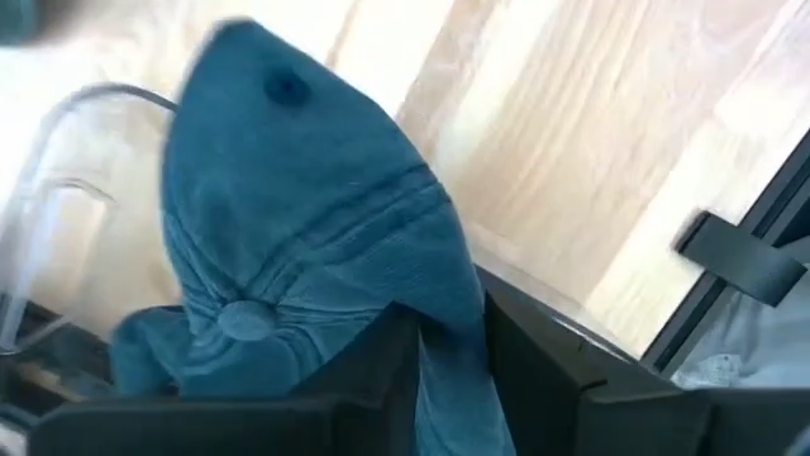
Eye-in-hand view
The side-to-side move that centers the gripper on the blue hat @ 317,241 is 0.034 metres to the left.
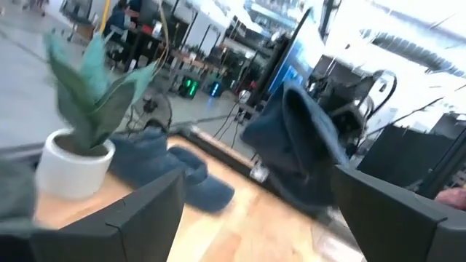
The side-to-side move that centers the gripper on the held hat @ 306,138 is 0.079 metres to the right.
